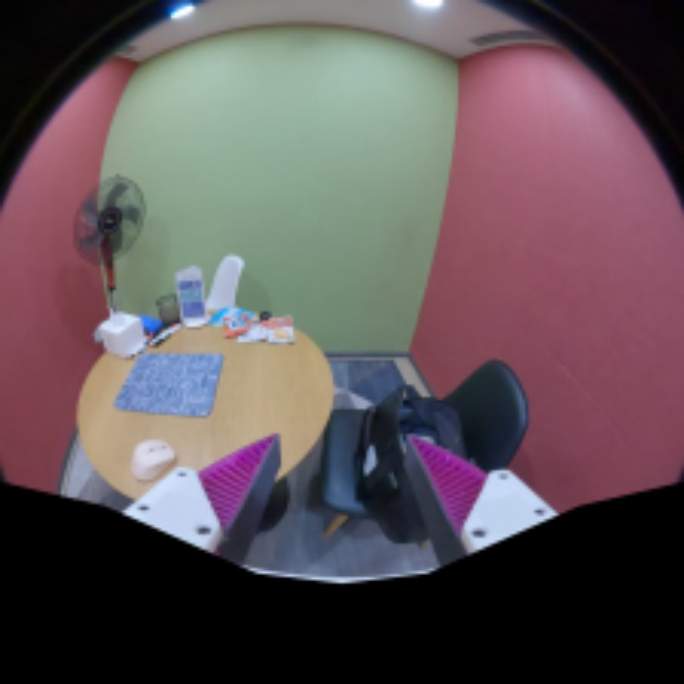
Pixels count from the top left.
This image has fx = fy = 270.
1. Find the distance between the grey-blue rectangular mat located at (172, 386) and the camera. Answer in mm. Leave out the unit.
593
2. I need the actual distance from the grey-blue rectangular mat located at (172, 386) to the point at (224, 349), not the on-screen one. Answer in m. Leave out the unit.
0.216
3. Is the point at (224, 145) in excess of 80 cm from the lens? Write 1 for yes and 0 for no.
1
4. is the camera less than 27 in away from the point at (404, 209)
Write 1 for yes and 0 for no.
0
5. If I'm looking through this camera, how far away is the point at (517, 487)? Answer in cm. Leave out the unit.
7.7
